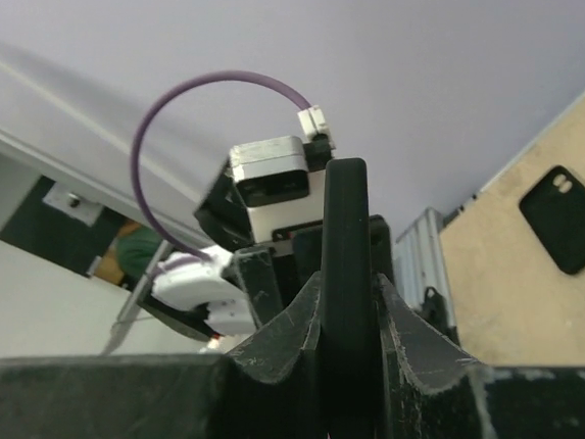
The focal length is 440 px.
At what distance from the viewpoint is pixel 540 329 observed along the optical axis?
1.420 feet

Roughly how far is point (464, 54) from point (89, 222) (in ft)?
3.296

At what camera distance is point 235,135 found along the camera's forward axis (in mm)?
819

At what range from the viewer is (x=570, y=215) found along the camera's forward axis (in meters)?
0.462

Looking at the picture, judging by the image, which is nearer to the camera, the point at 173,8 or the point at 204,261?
the point at 204,261

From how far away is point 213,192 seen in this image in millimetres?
342

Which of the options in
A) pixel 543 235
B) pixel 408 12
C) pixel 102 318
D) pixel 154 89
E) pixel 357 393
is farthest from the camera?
pixel 102 318

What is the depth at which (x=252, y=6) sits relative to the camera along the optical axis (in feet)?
2.139

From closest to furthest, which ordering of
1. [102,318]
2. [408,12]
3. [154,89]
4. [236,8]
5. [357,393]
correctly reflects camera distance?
1. [357,393]
2. [408,12]
3. [236,8]
4. [154,89]
5. [102,318]

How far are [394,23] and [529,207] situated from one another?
30.9 centimetres

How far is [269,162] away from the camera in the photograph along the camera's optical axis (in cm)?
24.9

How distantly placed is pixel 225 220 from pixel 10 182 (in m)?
3.435

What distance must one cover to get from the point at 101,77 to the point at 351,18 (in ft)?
1.518

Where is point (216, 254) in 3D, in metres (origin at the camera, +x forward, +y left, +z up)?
(0.487, 0.078, -0.038)

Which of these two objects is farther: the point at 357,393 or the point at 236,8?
the point at 236,8

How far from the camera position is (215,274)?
18.56 inches

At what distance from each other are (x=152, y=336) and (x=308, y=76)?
2519 mm

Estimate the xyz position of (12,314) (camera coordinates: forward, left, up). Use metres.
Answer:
(2.593, 1.490, -0.516)

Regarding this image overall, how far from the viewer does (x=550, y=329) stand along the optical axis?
42.0 cm

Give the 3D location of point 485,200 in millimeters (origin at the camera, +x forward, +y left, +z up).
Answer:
(637, -291, 29)

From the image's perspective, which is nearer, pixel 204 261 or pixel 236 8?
pixel 204 261

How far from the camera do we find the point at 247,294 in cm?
26.8

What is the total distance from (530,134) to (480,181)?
11.1 centimetres
